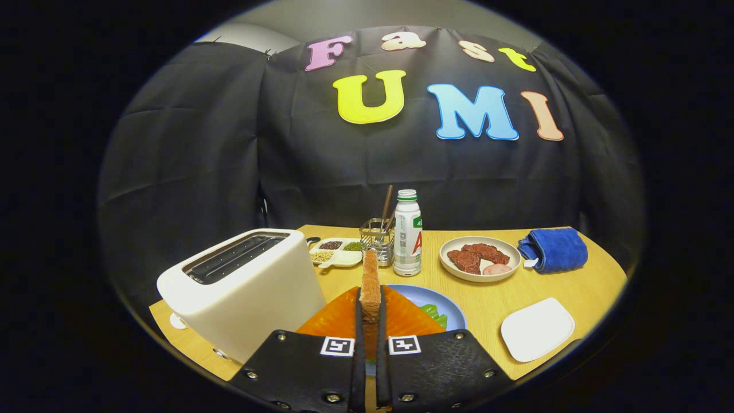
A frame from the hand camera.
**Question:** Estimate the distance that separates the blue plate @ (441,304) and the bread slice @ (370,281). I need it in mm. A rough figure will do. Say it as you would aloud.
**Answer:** two hundred eight millimetres

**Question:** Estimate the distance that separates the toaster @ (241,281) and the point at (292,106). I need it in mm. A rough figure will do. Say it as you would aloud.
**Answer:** nine hundred thirty-four millimetres

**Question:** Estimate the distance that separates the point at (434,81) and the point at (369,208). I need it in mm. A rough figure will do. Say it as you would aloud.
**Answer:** six hundred ninety-three millimetres

